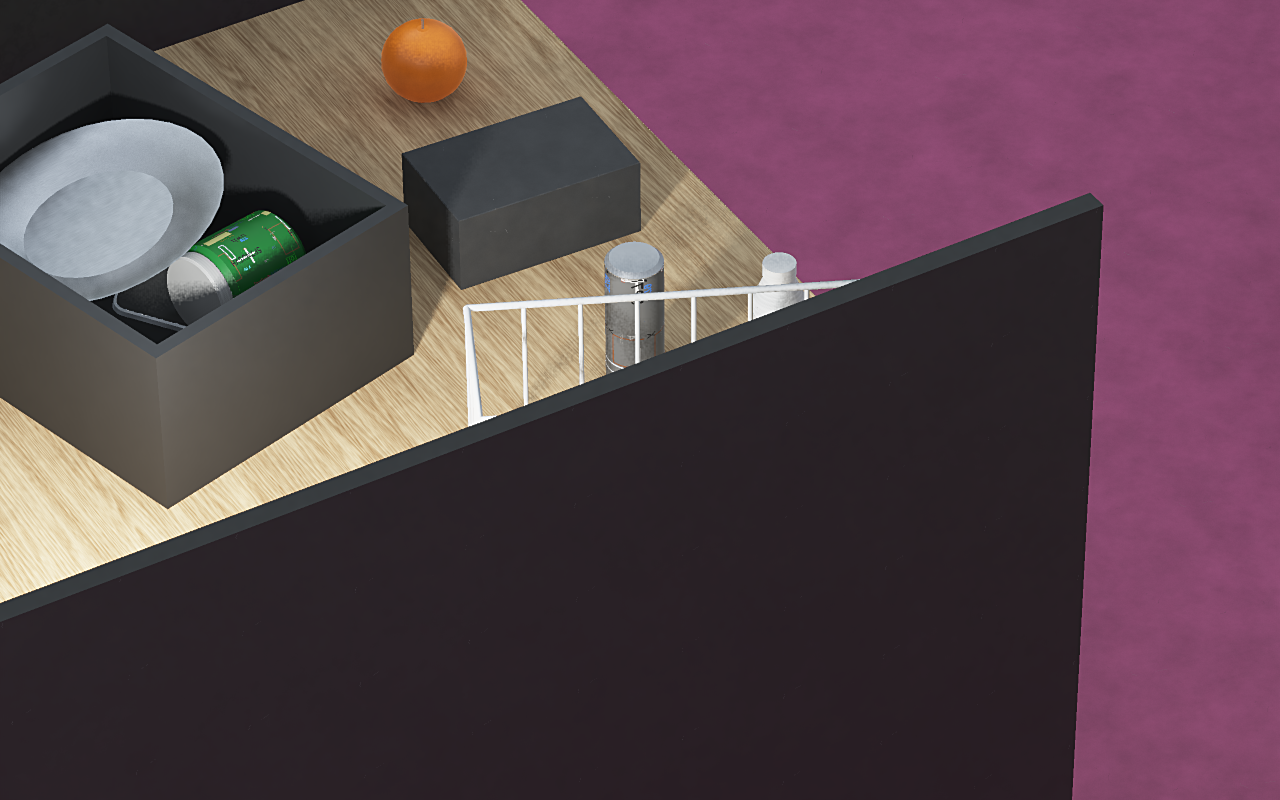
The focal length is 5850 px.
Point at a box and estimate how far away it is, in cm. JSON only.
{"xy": [521, 192], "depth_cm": 534.3}
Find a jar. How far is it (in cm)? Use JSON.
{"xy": [231, 263], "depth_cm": 518.0}
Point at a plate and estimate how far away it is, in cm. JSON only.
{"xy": [110, 203], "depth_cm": 529.4}
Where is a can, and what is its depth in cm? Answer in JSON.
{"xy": [633, 278], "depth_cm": 516.2}
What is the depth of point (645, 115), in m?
6.803
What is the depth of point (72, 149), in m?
5.347
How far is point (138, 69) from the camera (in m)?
5.373
